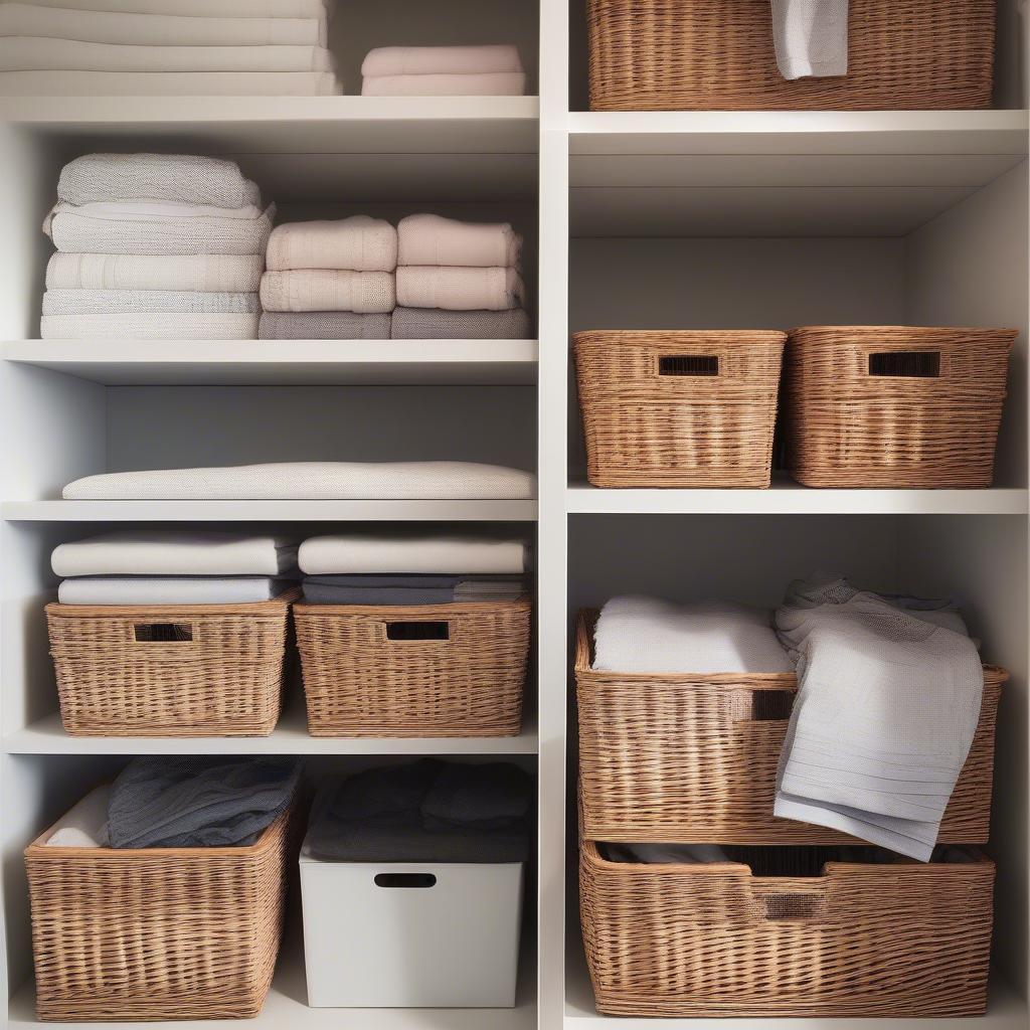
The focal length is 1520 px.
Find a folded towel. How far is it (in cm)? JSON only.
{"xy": [314, 482], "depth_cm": 207.3}
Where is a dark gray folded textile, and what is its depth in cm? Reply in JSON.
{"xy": [198, 801], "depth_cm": 207.0}
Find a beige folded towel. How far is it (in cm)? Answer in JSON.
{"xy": [328, 291], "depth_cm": 209.3}
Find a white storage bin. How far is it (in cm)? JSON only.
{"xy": [411, 933], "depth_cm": 208.9}
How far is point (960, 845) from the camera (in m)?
2.01
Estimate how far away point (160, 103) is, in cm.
202.8
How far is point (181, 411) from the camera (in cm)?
243.2
